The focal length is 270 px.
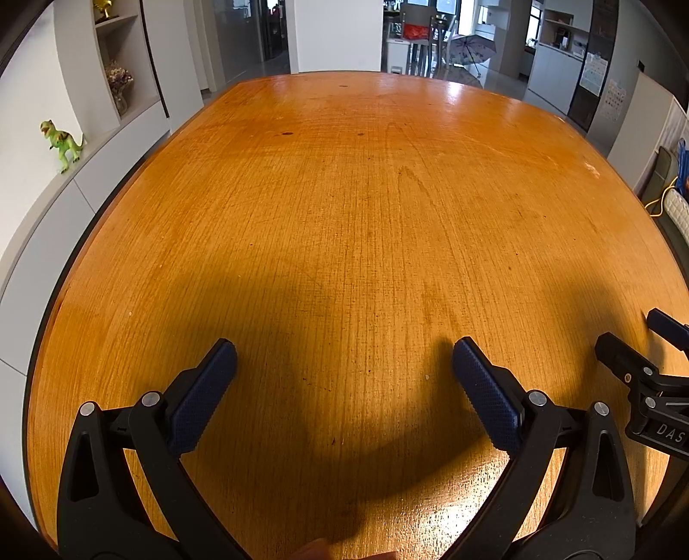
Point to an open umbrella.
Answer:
(469, 51)

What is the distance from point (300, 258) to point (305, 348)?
52 mm

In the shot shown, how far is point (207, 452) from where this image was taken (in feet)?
0.283

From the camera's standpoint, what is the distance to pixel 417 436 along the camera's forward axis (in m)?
0.093

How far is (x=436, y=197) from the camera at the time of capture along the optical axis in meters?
0.177

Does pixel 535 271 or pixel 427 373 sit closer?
pixel 427 373

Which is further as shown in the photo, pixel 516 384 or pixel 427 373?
pixel 427 373

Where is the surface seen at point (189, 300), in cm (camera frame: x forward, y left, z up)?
(13.0, 8.7, -1.3)

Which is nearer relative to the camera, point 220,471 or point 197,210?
point 220,471

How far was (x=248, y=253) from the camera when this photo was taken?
5.81 inches

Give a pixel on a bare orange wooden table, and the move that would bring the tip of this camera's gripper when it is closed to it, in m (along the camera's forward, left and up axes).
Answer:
(344, 215), offset (0.034, 0.000, 0.073)

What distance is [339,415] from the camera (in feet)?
0.327

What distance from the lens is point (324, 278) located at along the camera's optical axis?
0.452ft

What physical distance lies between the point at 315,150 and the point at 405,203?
0.322 ft

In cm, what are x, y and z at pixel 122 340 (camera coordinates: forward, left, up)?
(11.3, 13.3, -3.8)

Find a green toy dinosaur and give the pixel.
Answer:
(63, 144)

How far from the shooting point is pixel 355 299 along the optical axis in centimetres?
13.1

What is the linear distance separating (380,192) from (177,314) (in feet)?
0.497

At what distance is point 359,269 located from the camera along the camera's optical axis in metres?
0.141

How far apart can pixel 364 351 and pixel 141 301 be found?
136 millimetres
